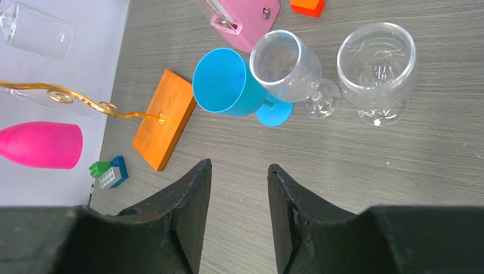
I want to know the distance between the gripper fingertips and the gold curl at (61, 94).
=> 15.6 inches
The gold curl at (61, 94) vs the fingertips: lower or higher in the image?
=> Higher
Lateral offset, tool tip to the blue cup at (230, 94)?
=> Left by 0.7 inches
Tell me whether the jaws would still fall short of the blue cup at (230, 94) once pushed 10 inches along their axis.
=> No
